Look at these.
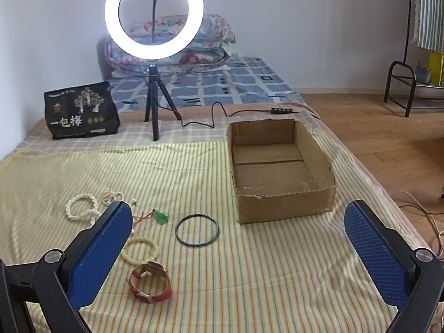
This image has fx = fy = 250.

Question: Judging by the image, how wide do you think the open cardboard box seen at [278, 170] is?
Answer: ~18.9 centimetres

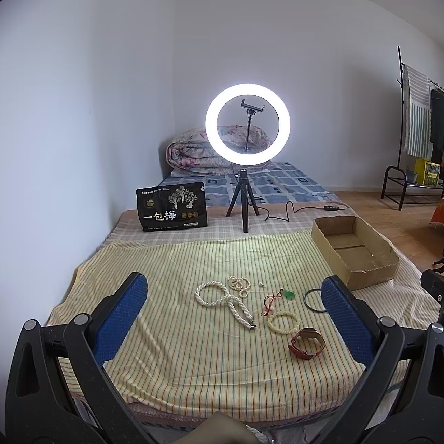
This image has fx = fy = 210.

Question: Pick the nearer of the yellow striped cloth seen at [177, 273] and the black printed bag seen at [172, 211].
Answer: the yellow striped cloth

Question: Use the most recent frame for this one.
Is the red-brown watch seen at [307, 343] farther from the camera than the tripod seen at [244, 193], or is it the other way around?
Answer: the tripod

